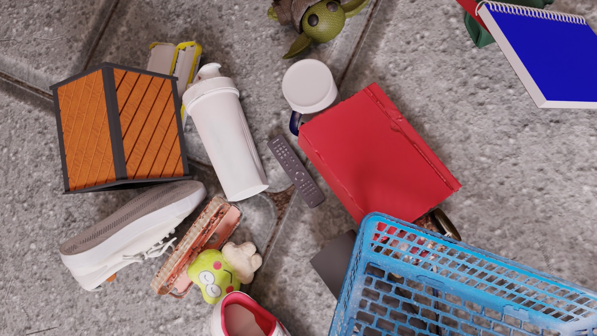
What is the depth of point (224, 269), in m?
0.666
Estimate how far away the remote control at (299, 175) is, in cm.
71.3
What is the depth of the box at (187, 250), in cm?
70.2
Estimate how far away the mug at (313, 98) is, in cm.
68.5
